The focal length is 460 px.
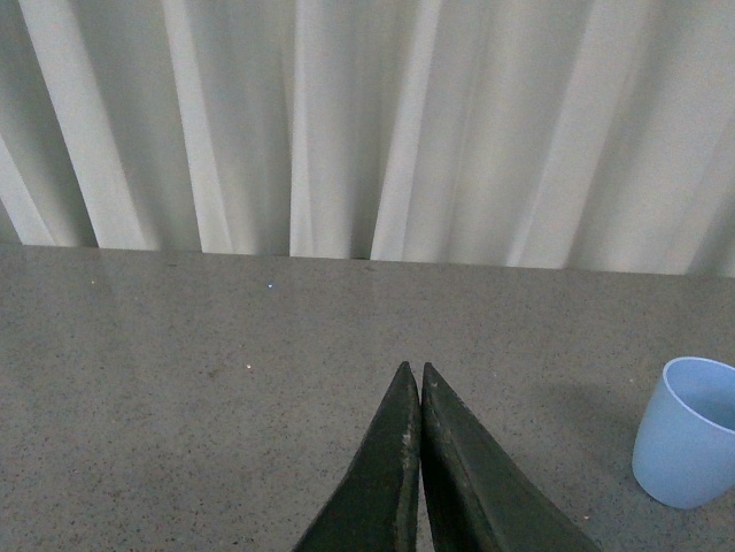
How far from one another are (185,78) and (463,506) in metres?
0.57

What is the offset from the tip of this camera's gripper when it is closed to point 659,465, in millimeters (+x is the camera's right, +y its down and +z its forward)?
(212, 116, 240)

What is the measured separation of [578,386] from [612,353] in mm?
83

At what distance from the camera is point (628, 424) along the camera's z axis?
0.42 m

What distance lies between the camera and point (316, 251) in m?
0.67

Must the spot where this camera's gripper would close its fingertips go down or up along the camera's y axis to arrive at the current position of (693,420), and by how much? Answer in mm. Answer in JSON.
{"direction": "down", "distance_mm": 72}

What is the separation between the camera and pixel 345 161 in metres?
0.59

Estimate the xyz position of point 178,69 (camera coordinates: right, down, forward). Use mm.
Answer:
(-213, -241, 514)

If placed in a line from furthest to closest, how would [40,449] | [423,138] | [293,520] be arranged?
[423,138] > [40,449] > [293,520]

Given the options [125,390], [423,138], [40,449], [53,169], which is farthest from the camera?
[53,169]

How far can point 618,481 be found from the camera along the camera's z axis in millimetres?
373

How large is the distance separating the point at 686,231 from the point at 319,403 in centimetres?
56.6

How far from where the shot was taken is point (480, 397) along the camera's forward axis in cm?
45.0

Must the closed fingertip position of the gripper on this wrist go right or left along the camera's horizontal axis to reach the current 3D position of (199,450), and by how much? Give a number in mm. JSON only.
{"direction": "left", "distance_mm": 150}

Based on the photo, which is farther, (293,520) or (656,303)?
(656,303)

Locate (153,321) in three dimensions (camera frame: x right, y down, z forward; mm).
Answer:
(-251, 45, 535)

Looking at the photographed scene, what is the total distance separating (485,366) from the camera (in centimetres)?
48.8

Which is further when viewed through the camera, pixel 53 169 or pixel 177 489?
pixel 53 169

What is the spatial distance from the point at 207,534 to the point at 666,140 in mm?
647

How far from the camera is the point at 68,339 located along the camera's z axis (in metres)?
0.50

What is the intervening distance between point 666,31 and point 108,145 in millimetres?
671

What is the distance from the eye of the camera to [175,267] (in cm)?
64.4

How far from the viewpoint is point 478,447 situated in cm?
7.2

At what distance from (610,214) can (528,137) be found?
0.17m

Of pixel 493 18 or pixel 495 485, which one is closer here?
pixel 495 485

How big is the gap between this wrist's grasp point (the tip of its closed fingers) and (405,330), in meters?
0.44

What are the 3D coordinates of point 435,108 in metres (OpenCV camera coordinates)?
(0.083, -0.209, 0.550)
